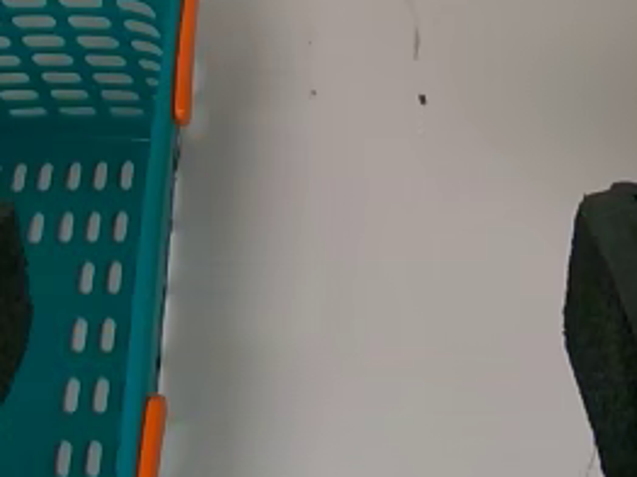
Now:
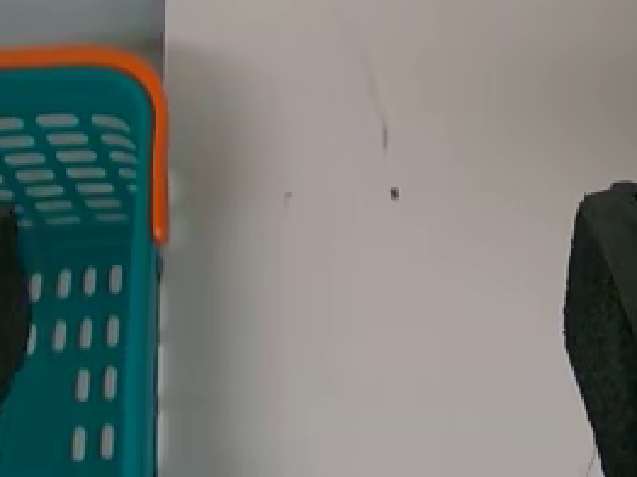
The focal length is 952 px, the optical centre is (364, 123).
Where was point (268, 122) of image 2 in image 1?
[297, 19]
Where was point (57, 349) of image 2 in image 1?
[63, 240]
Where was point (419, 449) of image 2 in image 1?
[432, 354]
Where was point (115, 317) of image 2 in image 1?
[124, 213]
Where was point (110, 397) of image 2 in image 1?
[114, 292]
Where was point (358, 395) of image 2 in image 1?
[373, 297]
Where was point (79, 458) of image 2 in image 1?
[78, 349]
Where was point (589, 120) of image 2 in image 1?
[628, 42]
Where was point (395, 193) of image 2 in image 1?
[423, 101]
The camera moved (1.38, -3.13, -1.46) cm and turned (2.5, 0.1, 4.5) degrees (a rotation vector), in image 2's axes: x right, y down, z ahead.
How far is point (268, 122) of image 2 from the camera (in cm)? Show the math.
Same point in image 1: (297, 19)
Lens distortion: small
Without the rotation = (297, 19) rotated by (-2.5, -0.1, -4.5) degrees = (289, 66)
Shift in y = 66 − 122 = -56 px
Pixels from centre = 66 − 123 = -57 px
Depth = (focal length × move down − pixels from centre × move ahead) ÷ shift = (952 × (-3.13) − (-57) × (-1.46)) ÷ (-56) = (-2979.76 − 83.22) ÷ (-56) = -3062.98 ÷ (-56) = 54.7 cm
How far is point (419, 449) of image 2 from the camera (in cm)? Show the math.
Same point in image 1: (432, 354)
Lens distortion: small
Without the rotation = (432, 354) rotated by (-2.5, -0.1, -4.5) degrees = (451, 392)
Shift in y = 392 − 449 = -57 px
Pixels from centre = 392 − 123 = 269 px
Depth = (focal length × move down − pixels from centre × move ahead) ÷ shift = (952 × (-3.13) − 269 × (-1.46)) ÷ (-57) = (-2979.76 − (-392.74)) ÷ (-57) = -2587.02 ÷ (-57) = 45.4 cm
